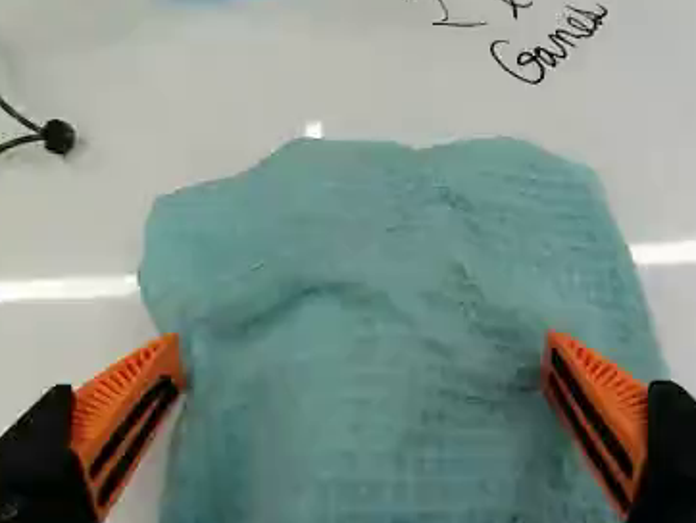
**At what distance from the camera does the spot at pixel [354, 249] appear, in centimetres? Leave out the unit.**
18.1

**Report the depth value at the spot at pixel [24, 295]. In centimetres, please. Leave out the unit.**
20.3

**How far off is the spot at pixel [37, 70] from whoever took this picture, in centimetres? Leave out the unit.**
26.9

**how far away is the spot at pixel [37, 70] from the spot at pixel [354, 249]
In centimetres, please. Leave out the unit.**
23.3

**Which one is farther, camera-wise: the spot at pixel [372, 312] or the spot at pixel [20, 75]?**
spot at pixel [20, 75]

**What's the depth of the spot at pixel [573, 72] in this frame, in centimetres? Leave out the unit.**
26.5

